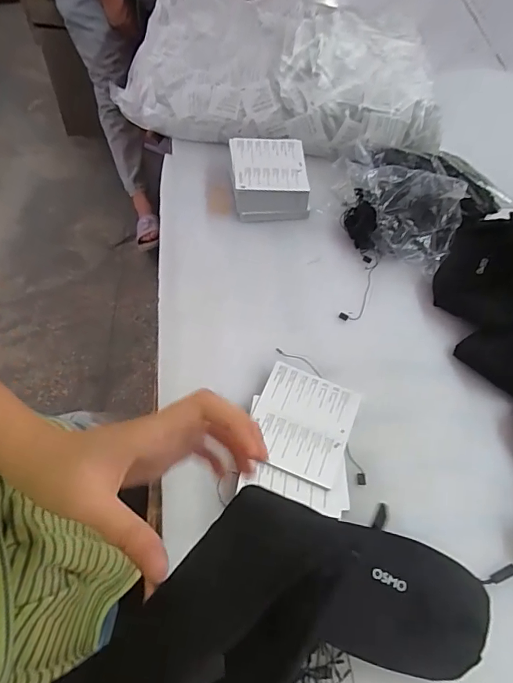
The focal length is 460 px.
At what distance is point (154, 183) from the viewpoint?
1.591 m

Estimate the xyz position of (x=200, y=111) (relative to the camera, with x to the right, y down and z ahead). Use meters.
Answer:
(-0.073, -0.299, 0.601)

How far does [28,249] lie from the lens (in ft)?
5.742

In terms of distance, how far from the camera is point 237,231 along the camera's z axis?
1.915 feet

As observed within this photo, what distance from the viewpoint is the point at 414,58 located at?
2.146 ft

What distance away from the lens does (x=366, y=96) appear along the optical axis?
0.603 meters

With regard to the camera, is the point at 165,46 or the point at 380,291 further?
the point at 165,46

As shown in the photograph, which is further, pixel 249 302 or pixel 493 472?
pixel 249 302

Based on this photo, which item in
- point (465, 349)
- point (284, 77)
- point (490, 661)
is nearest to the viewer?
point (490, 661)

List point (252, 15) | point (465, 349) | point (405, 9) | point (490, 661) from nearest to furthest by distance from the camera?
1. point (490, 661)
2. point (465, 349)
3. point (252, 15)
4. point (405, 9)

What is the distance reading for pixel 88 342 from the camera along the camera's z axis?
1.422 m

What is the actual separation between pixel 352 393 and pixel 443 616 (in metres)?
0.194

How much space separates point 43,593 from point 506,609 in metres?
0.354

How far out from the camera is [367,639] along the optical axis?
320 millimetres

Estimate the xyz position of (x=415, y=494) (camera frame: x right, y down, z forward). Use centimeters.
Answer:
(14.2, 13.7, 41.4)

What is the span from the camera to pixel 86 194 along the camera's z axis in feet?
5.805

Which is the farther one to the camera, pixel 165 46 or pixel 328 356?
pixel 165 46

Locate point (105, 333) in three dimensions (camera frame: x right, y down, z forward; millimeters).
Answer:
(-465, -26, 1432)

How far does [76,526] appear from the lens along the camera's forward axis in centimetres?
34.4

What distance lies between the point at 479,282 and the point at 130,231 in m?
1.423

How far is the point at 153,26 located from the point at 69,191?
1.222 metres

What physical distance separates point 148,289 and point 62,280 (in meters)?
0.306

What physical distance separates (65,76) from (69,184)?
0.366 metres
